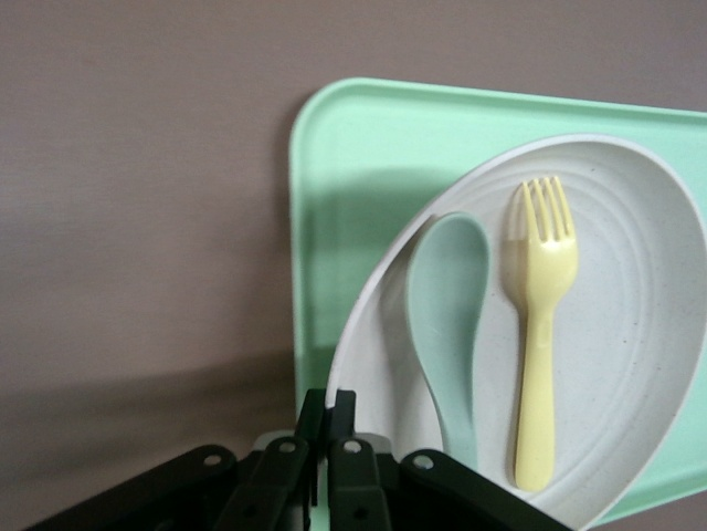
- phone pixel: phone not visible
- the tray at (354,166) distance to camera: 20.0 centimeters
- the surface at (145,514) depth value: 9.1 centimeters
